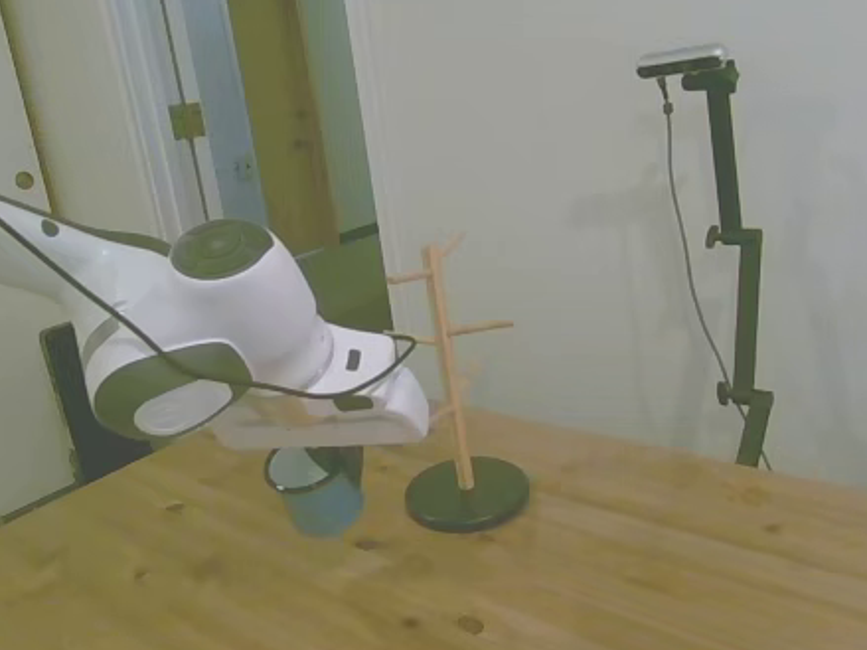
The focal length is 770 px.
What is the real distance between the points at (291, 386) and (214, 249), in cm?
13.1
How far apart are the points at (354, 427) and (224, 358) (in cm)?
17.5
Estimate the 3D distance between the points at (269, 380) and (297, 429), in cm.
11.1
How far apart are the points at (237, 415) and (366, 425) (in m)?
0.12
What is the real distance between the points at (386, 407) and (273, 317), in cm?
14.0
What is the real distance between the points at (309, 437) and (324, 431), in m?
0.02
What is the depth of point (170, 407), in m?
0.55
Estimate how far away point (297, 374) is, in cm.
61.1
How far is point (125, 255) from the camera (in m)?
0.62
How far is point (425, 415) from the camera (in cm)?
69.9
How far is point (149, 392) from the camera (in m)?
0.54
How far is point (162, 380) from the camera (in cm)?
53.8
